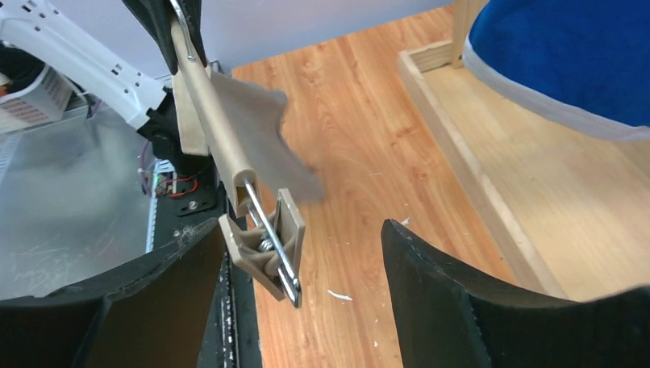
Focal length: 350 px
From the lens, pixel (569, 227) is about 0.440 m away.
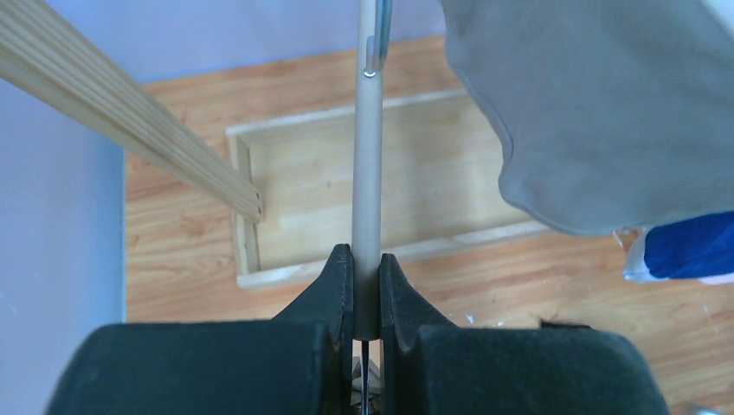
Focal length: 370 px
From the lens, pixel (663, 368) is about 0.498 m away.
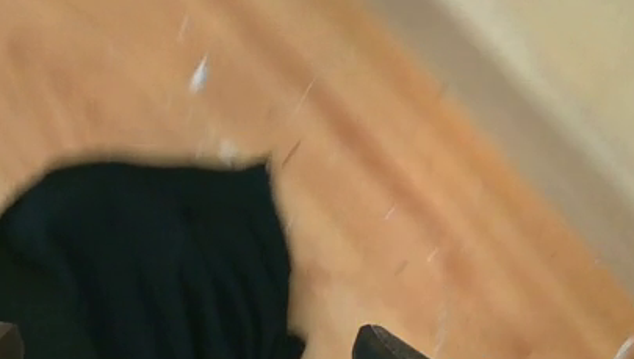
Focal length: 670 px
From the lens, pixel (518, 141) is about 0.350 m away.
